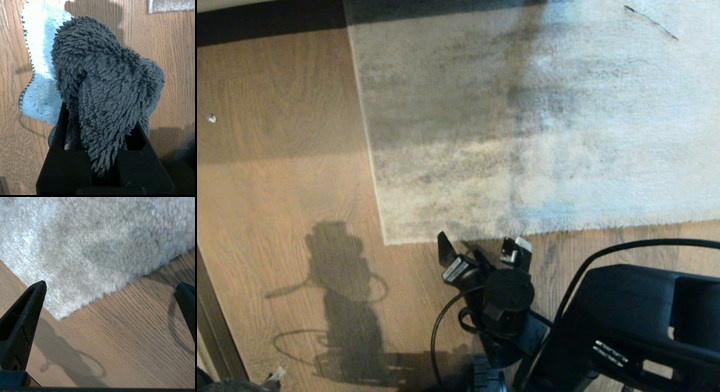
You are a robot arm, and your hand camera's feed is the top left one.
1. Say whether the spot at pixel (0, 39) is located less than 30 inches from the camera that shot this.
Yes
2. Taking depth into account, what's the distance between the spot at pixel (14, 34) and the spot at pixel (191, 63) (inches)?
About 16.4 inches
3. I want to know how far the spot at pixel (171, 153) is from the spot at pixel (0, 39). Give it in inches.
About 21.7 inches
